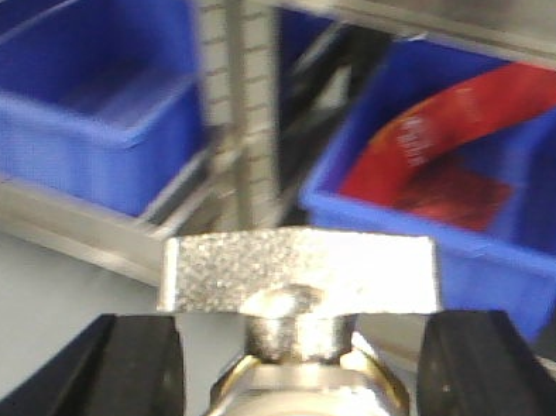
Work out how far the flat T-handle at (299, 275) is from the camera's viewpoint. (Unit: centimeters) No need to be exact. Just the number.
11
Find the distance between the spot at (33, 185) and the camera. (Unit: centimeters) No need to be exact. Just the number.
113
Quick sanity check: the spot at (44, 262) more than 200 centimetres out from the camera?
no
